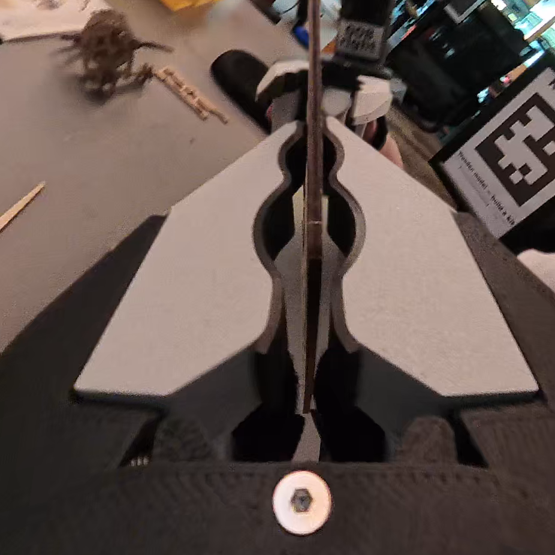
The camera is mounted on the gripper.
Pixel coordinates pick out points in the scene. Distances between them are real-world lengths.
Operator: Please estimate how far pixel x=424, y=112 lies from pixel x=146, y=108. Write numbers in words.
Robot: Two thousand two hundred thirteen millimetres
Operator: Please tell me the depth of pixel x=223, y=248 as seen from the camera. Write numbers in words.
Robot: Ninety millimetres
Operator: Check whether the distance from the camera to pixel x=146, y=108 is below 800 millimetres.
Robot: Yes
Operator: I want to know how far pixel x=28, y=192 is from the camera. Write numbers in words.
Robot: Two hundred ninety-seven millimetres
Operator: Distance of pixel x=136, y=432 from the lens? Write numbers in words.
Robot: Sixty-eight millimetres
